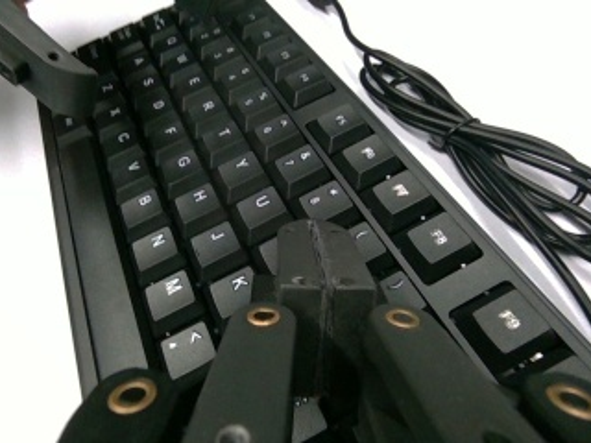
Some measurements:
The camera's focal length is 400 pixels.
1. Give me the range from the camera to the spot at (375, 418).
7.0cm
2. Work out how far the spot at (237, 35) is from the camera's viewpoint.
19.3cm
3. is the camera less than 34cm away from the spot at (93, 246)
yes
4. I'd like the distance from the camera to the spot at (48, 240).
16.3cm
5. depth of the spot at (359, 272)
7.9cm
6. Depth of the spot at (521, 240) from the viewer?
14.0cm
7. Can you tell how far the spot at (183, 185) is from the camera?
14.6cm
